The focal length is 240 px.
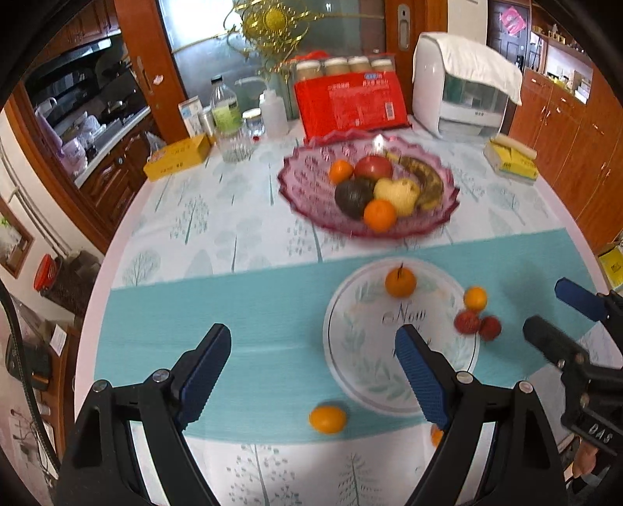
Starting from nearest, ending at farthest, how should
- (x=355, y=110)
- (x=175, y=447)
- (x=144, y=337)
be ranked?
(x=175, y=447), (x=144, y=337), (x=355, y=110)

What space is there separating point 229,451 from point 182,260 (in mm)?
301

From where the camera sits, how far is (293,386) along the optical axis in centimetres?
24.4

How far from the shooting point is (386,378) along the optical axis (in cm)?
23.7

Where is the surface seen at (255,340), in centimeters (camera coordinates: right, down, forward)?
(-6.7, 9.4, 27.9)

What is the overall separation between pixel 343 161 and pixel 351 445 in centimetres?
40.3

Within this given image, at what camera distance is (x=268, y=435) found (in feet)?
0.698

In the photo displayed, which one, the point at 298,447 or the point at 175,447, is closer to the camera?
the point at 175,447

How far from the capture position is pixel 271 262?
0.341 metres

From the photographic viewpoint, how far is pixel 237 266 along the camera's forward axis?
0.343 m

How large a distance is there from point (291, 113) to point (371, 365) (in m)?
0.696

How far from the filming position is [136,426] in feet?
0.691

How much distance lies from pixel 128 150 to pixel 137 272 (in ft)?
4.830

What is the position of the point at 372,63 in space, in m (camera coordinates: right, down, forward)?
(0.155, -0.502, 0.427)

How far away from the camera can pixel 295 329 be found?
283 mm

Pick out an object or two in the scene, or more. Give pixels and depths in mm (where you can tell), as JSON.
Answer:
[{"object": "white plate", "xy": [358, 350], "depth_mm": 260}, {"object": "pink glass bowl", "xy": [304, 182]}, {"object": "red package", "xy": [351, 103], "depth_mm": 450}, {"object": "white appliance", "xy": [460, 97], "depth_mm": 390}]

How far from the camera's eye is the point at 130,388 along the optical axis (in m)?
0.061

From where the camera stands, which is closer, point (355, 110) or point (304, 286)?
point (304, 286)
